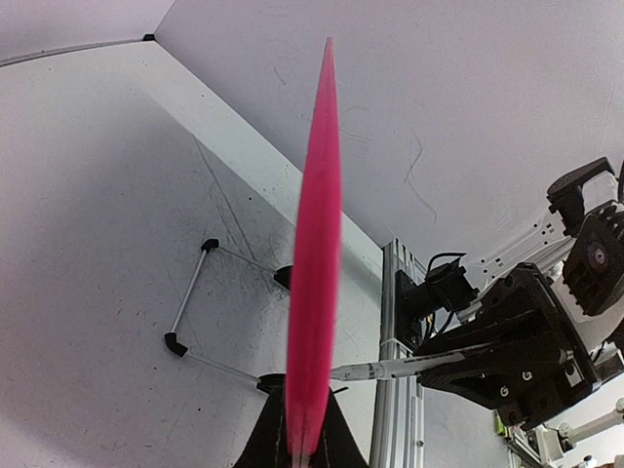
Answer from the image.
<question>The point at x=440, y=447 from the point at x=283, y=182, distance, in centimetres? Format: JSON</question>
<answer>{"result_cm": 55.7}</answer>
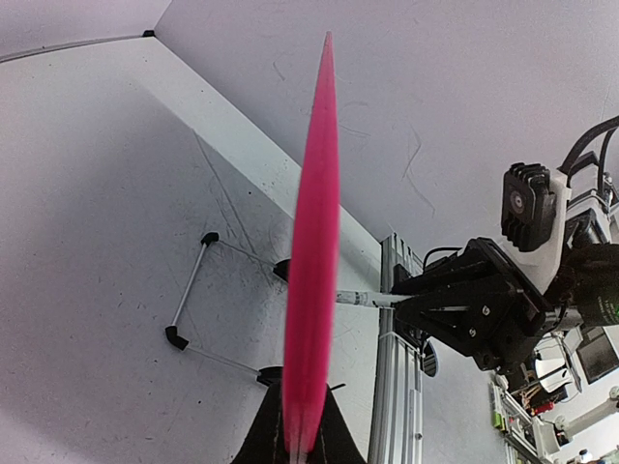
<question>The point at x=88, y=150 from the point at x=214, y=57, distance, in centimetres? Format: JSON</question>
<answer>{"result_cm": 42.5}</answer>
